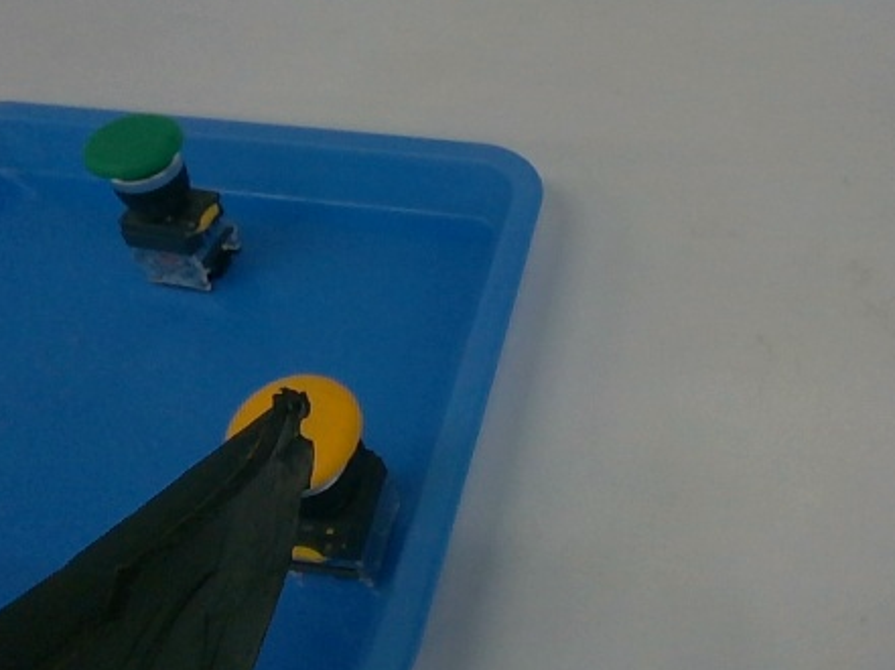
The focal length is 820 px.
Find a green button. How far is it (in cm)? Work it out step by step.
Position in the image: (139, 145)
Endpoints: (86, 147), (179, 147)
Size in pixels = 179 - 86 = 93 px
Real size ≈ 3.8 cm
Depth = focal length · real size / size in pixels = 820 · 3.8 / 93 = 33.5 cm
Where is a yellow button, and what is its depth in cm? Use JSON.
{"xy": [333, 425], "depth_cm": 23.7}
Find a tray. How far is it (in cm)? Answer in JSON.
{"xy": [67, 382], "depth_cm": 33.8}
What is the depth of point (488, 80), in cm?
48.6
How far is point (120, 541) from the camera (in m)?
0.07
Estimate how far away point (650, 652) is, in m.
0.26
